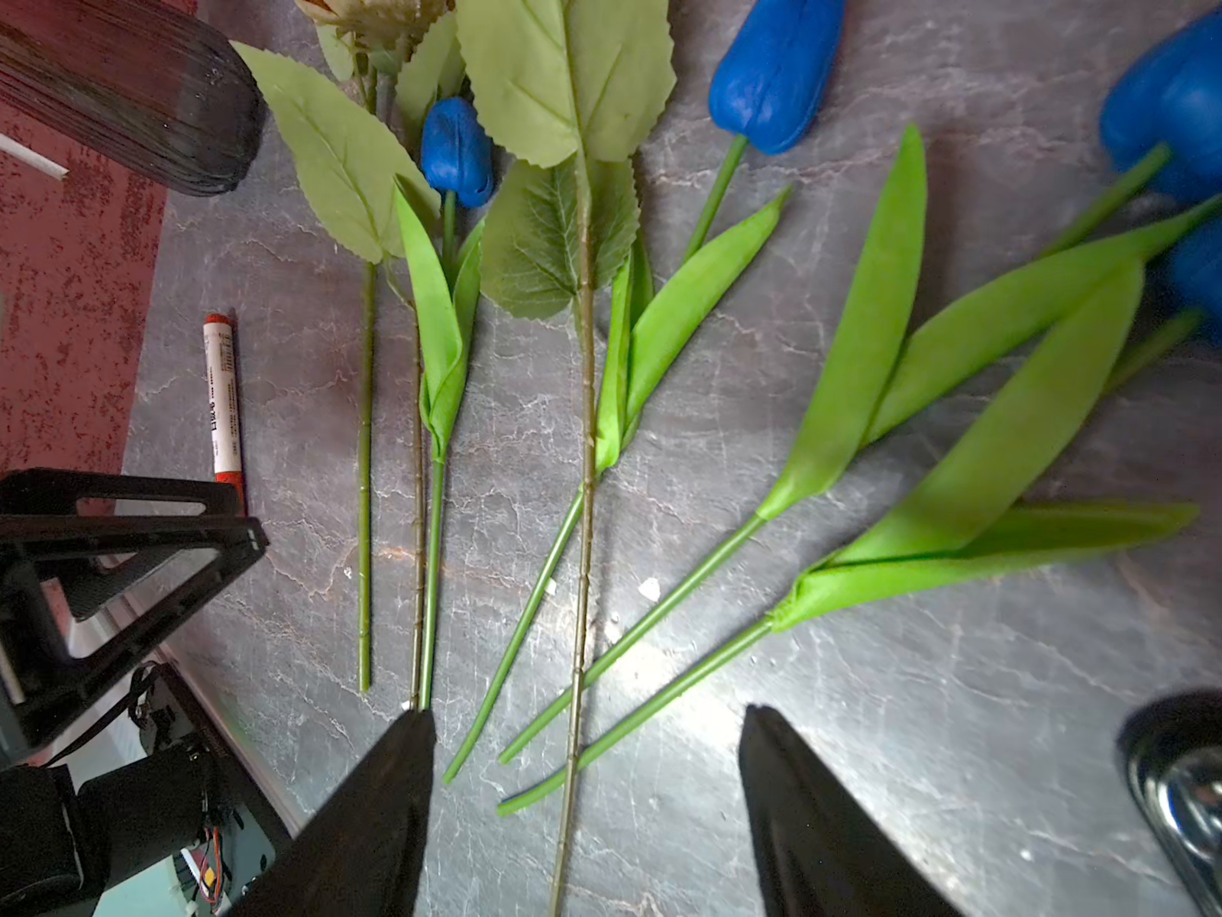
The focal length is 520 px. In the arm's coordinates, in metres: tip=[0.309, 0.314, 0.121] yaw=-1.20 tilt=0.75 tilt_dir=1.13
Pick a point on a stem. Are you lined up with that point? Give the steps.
Stem: at (739, 644)
Where the gripper would land if lowered vertically: (742, 614)
Gap right in the image: about 0.001 m
Gap up in the image: about -0.009 m
Image right, in the arm's axes = (cos(yaw), sin(yaw)) = (cos(-1.20), sin(-1.20)) = (0.362, -0.932)
Image up, in the arm's axes = (-sin(yaw), cos(yaw)) = (0.932, 0.362)
Move = gap right * image right + gap up * image up = 0.001 * (0.362, -0.932) + (-0.009) * (0.932, 0.362) = (-0.008, -0.004) m
Target = tip + move = (0.309, 0.314) + (-0.008, -0.004) = (0.301, 0.310) m
Distance to move = sqrt((-0.008)^2 + (-0.004)^2) = 0.009 m
Lined up (within 0.02 m)? 0.009 < 0.02, so yes
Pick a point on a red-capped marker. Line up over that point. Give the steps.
Red-capped marker: at (215, 326)
Where the gripper would land if lowered vertically: (742, 614)
Gap right in the image: about -0.358 m
Gap up in the image: about 0.141 m
Image right, in the arm's axes = (cos(yaw), sin(yaw)) = (cos(-1.20), sin(-1.20)) = (0.362, -0.932)
Image up, in the arm's axes = (-sin(yaw), cos(yaw)) = (0.932, 0.362)
Move = gap right * image right + gap up * image up = -0.358 * (0.362, -0.932) + 0.141 * (0.932, 0.362) = (0.002, 0.385) m
Target = tip + move = (0.309, 0.314) + (0.002, 0.385) = (0.311, 0.699) m
Distance to move = sqrt(0.002^2 + 0.385^2) = 0.385 m
Lined up to begin with (within 0.02 m)? 0.385 >= 0.02, so no
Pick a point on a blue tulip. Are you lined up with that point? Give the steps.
Blue tulip: at (454, 141)
Where the gripper would land if lowered vertically: (742, 614)
Gap right in the image: about -0.113 m
Gap up in the image: about 0.181 m
Image right, in the arm's axes = (cos(yaw), sin(yaw)) = (cos(-1.20), sin(-1.20)) = (0.362, -0.932)
Image up, in the arm's axes = (-sin(yaw), cos(yaw)) = (0.932, 0.362)
Move = gap right * image right + gap up * image up = -0.113 * (0.362, -0.932) + 0.181 * (0.932, 0.362) = (0.128, 0.171) m
Target = tip + move = (0.309, 0.314) + (0.128, 0.171) = (0.437, 0.485) m
Distance to move = sqrt(0.128^2 + 0.171^2) = 0.214 m
Lined up (within 0.02 m)? 0.214 >= 0.02, so no
